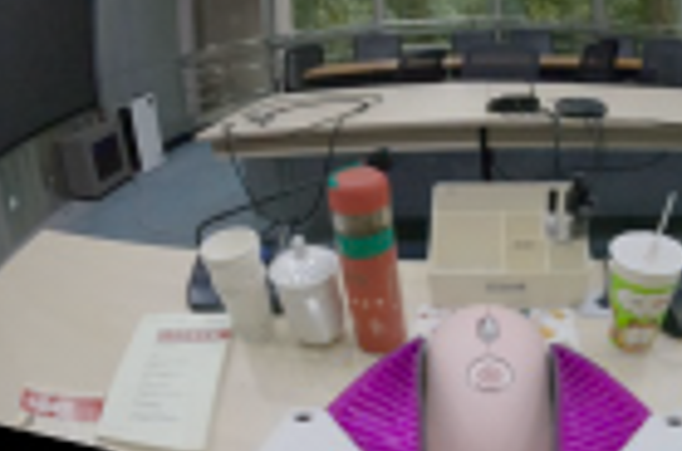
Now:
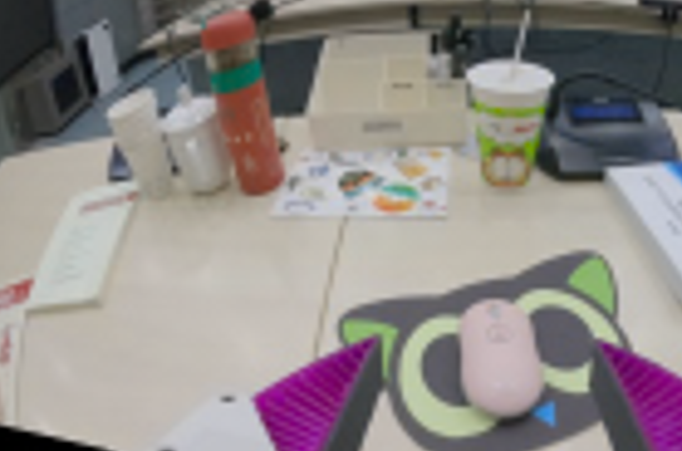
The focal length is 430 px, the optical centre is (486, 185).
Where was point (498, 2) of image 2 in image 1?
[566, 125]
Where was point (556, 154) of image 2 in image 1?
[675, 313]
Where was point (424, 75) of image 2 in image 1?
[544, 234]
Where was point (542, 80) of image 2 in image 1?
[680, 258]
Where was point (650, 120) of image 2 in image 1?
out of view
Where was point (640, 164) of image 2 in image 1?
out of view
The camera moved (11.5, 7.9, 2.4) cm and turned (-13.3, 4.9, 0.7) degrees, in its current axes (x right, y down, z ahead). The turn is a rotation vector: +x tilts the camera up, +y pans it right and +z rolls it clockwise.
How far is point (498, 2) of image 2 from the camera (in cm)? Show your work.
Match in image 1: (566, 125)
Lens distortion: too large to triangulate
Depth: about 147.2 cm
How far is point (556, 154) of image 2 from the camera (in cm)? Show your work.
Match in image 1: (675, 313)
Lens distortion: too large to triangulate
Depth: about 52.1 cm
